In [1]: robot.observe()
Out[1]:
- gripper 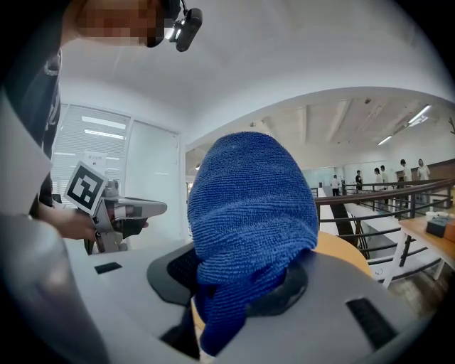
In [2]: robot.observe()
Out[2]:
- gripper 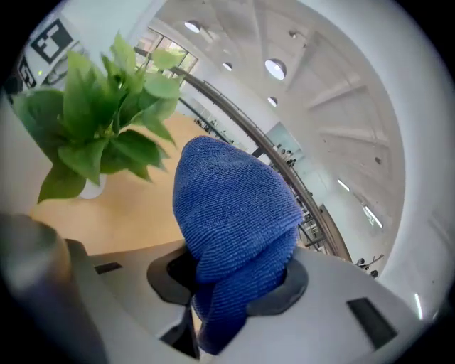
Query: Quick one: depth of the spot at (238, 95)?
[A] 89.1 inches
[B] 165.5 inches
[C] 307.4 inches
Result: [B] 165.5 inches
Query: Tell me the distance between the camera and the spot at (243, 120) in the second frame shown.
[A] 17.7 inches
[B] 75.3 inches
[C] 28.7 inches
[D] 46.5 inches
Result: [C] 28.7 inches
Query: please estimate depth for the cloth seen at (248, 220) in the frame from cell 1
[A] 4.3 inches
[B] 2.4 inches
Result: [B] 2.4 inches
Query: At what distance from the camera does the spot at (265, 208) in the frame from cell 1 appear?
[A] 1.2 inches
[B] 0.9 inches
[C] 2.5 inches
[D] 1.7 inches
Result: [C] 2.5 inches
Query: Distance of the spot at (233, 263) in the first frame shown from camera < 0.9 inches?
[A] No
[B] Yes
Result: [A] No
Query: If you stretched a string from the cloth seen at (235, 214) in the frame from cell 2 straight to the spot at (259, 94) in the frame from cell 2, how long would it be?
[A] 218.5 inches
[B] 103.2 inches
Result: [A] 218.5 inches
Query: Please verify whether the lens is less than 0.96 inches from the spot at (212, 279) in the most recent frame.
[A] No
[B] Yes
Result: [A] No
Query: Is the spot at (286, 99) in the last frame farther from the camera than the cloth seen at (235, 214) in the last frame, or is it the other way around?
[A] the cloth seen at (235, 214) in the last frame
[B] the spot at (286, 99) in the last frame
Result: [B] the spot at (286, 99) in the last frame
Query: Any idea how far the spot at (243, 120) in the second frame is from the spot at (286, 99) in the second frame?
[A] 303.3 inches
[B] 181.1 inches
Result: [B] 181.1 inches
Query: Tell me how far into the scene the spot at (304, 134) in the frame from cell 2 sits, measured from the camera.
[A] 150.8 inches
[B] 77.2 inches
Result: [A] 150.8 inches
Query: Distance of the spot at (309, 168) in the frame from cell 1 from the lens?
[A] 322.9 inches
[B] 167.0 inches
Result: [B] 167.0 inches
